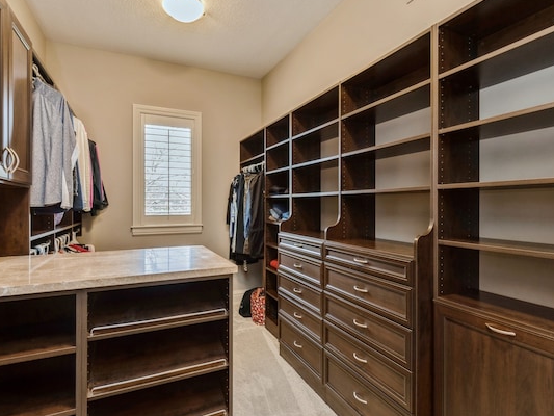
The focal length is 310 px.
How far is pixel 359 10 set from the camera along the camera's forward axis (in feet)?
8.14

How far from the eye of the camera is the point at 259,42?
3.32 meters

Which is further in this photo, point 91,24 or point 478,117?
point 91,24

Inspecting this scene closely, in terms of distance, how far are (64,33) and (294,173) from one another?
2755 millimetres

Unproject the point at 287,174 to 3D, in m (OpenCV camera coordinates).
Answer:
(0.11, -0.36, 3.34)

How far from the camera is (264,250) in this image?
3351mm

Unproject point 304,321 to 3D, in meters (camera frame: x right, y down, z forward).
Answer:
(0.20, 0.85, 2.32)

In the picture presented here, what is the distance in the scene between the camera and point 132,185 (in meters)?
3.56

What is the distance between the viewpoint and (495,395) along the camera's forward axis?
1226 millimetres

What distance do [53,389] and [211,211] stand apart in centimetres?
287

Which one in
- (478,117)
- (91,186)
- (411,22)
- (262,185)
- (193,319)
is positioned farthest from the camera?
(262,185)

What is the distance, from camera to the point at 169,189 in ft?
12.3

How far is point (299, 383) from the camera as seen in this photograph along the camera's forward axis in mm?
2253

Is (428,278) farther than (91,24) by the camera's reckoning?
No

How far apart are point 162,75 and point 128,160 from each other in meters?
1.12

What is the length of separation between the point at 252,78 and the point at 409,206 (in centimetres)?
306

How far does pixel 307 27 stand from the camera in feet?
10.0

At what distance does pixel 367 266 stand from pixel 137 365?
1209mm

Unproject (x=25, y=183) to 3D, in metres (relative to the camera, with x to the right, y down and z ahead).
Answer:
(-1.36, -0.13, 1.63)

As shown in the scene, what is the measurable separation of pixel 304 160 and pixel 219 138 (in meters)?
1.63

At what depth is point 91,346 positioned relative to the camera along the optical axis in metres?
1.30

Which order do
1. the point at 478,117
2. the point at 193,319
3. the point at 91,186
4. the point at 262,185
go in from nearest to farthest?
the point at 193,319, the point at 478,117, the point at 91,186, the point at 262,185

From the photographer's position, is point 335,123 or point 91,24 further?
point 91,24
